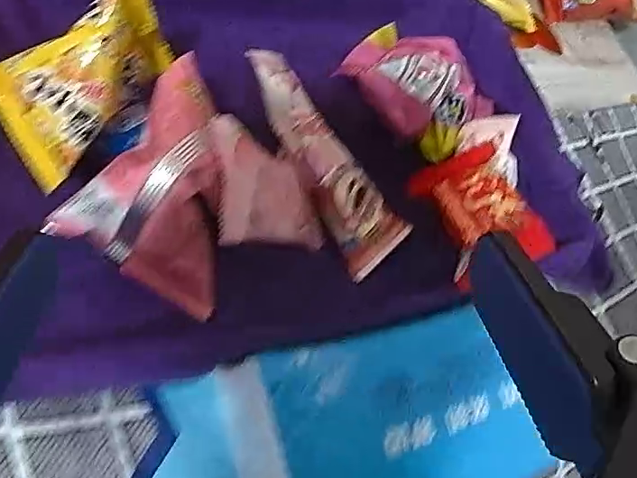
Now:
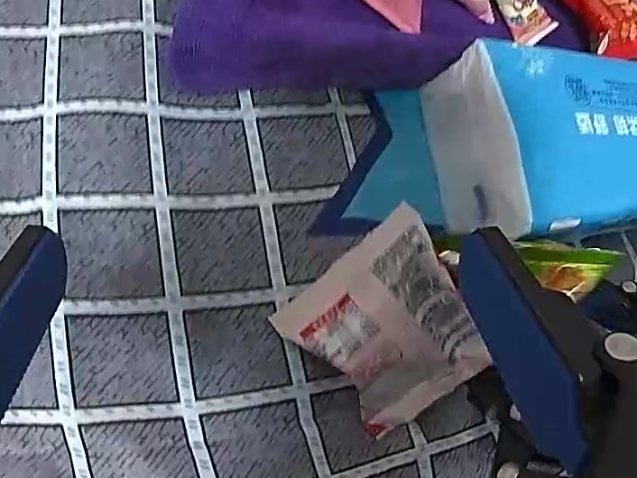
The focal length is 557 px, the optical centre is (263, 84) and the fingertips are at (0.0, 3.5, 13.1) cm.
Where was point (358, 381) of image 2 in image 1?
out of view
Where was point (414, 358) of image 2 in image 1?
out of view
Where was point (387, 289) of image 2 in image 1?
out of view
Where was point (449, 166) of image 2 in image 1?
[245, 471]
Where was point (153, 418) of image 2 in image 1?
out of view
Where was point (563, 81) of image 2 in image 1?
[369, 394]
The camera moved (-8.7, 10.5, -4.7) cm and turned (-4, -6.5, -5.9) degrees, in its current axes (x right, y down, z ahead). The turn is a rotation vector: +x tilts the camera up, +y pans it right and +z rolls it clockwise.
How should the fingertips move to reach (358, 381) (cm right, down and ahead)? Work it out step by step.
Match in image 1: out of view, so can't triangulate
Estimated depth: about 18.3 cm
Right of the camera: about 3.5 cm
Down from the camera: about 11.0 cm
Offset = (right, down, depth) - fingertips = (3.5, 11.0, 18.3) - (0.0, 3.5, 13.1) = (3.5, 7.5, 5.2) cm
Between the fingers? no
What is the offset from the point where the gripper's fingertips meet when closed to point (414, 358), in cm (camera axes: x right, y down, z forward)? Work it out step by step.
Match in image 1: out of view, so can't triangulate
Estimated depth: about 17.8 cm
Right of the camera: about 5.4 cm
Down from the camera: about 9.9 cm
Offset = (right, down, depth) - fingertips = (5.4, 9.9, 17.8) - (0.0, 3.5, 13.1) = (5.4, 6.4, 4.7) cm
Between the fingers? no
